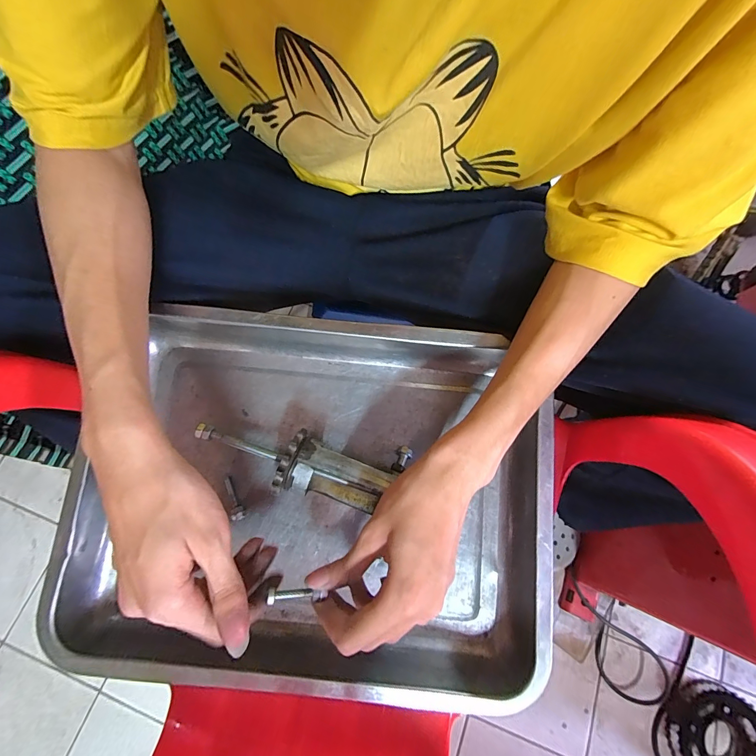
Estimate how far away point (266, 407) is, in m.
0.272
